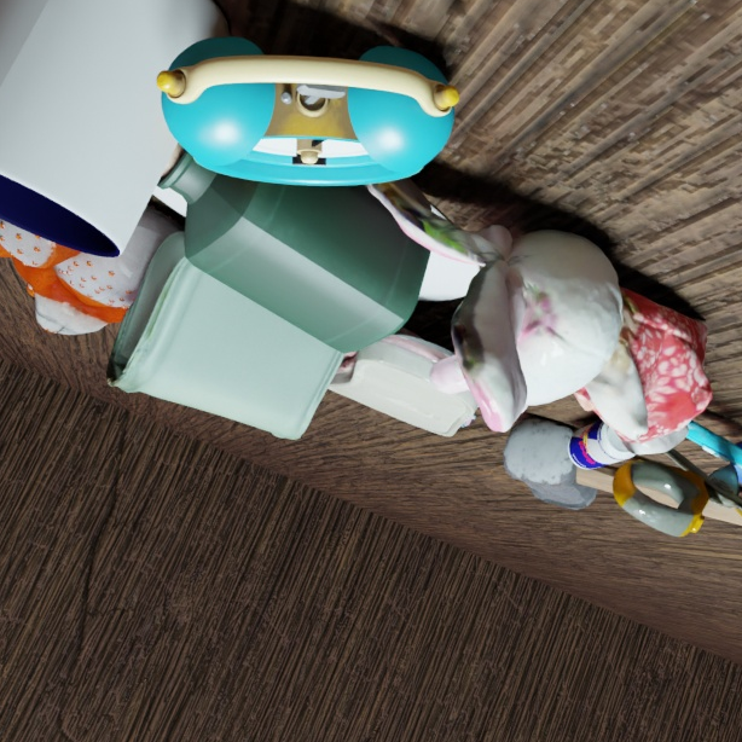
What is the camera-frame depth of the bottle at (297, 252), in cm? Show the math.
Edges: (174, 166), (414, 308)
Physical size across the line of sight ≈ 12.5 cm
Size in the image = √((414 − 174)² + (308 − 166)²) = 279 px
Focal length ≈ 1110 px
Distance = focal length × physical size / size in the image = 1110 × 12.5 / 279 = 49.7 cm
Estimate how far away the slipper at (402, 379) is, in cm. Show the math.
Edges: (343, 362), (476, 417)
Physical size across the line of sight ≈ 10.1 cm
Size in the image = √((476 − 343)² + (417 − 362)²) = 144 px
Distance = focal length × physical size / size in the image = 1110 × 10.1 / 144 = 77.9 cm
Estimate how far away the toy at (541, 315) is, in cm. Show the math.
Edges: (371, 185), (710, 401)
Physical size across the line of sight ≈ 18.1 cm
Size in the image = √((710 − 371)² + (401 − 185)²) = 402 px
Distance = focal length × physical size / size in the image = 1110 × 18.1 / 402 = 50.0 cm
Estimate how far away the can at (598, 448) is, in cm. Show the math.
Edges: (569, 453), (635, 454)
Physical size across the line of sight ≈ 4.8 cm
Size in the image = √((635 − 569)² + (454 − 453)²) = 66 px
Distance = focal length × physical size / size in the image = 1110 × 4.8 / 66 = 80.7 cm
